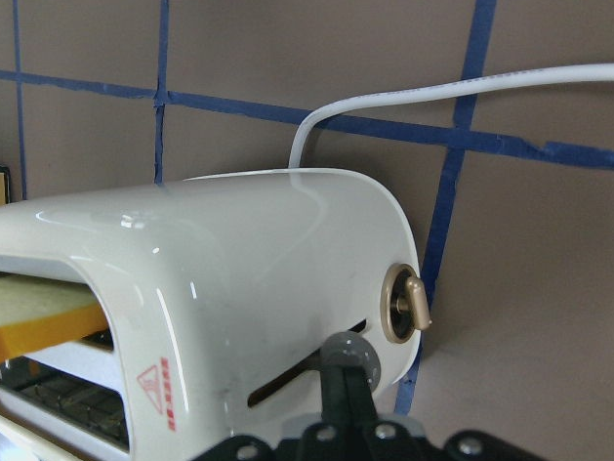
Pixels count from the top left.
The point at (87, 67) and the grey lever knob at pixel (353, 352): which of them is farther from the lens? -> point at (87, 67)
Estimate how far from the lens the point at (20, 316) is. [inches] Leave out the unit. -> 6.9
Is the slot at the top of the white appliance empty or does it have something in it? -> It has something in it.
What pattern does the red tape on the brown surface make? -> The tape is blue; it makes a grid.
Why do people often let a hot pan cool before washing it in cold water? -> A sudden change in temperature can warp or crack the pan.
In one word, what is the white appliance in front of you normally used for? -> Toasting
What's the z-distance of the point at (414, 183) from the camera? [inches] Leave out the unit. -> 9.9
